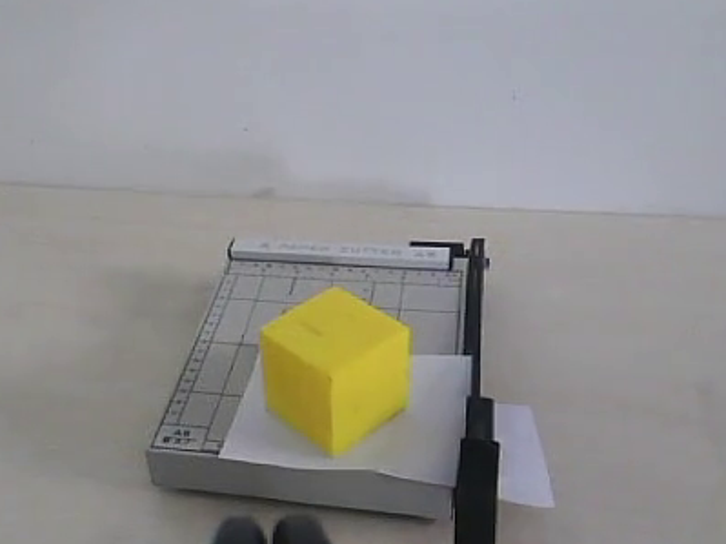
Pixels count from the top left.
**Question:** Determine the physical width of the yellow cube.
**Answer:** Something like 9.3 centimeters.

